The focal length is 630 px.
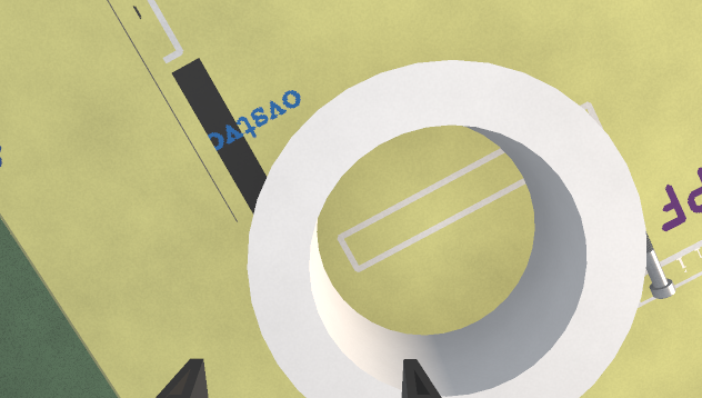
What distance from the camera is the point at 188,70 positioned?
8.27 inches

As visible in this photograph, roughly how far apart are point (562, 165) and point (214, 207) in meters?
0.115

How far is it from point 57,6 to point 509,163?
0.157m

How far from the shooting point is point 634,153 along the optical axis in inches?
8.48

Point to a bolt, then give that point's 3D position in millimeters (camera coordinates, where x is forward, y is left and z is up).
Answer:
[658, 275], at (215, -106, -26)

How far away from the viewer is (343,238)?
219 mm

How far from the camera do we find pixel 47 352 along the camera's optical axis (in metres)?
0.875

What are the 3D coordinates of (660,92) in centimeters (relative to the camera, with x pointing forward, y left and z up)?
(21.2, -10.5, 3.6)

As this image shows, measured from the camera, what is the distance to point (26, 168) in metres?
0.214

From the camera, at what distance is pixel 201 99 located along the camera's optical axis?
211 mm

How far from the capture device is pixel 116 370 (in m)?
0.225

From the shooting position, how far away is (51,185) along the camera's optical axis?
215 millimetres

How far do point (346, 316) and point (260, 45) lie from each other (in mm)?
93

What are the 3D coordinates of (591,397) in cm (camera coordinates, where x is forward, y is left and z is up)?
(22.9, -8.8, -7.3)
